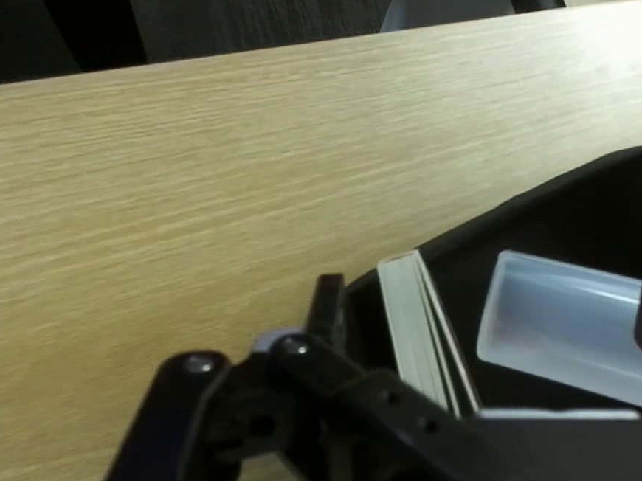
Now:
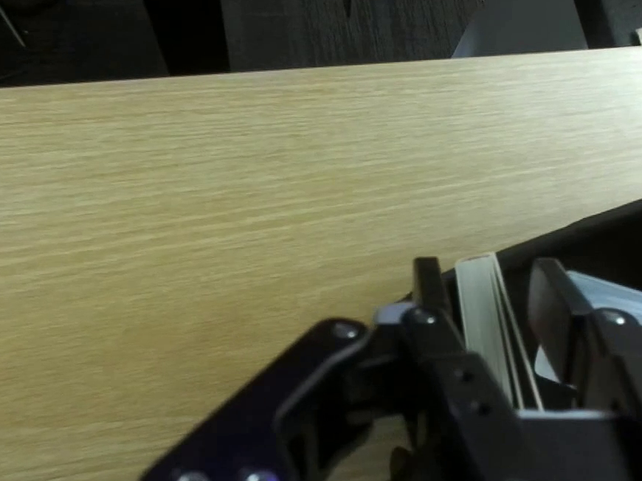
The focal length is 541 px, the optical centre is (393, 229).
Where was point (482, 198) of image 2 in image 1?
[414, 180]
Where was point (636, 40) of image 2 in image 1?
[560, 1]
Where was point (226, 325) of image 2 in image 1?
[149, 345]
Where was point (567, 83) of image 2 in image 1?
[491, 52]
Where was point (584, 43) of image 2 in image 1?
[510, 7]
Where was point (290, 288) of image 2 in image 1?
[216, 297]
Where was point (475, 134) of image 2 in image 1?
[401, 113]
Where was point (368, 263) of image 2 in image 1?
[299, 261]
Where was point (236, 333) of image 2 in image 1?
[161, 352]
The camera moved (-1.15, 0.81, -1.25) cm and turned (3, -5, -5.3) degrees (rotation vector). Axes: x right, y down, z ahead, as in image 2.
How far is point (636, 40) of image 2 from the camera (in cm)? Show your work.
In image 1: (560, 1)
Lens distortion: small
Without the rotation = (560, 1) rotated by (-3, 5, 5.3) degrees = (629, 45)
Disparity in x = 629 - 636 = -7 px, too small to triangulate
Depth ≈ 52.7 cm
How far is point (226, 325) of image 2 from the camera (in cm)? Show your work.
In image 1: (149, 345)
Lens distortion: small
Without the rotation = (149, 345) rotated by (-3, 5, 5.3) degrees = (191, 350)
Disparity in x = 191 - 226 = -35 px
Pixels from centre = 191 - 393 = -202 px
Depth = (focal length × move right - pixels from centre × move ahead) / disparity = (541 × (-1.15) - (-202) × (-1.25)) / (-35) = (-622.15 - 252.5) / (-35) = -874.65 / (-35) = 25.0 cm
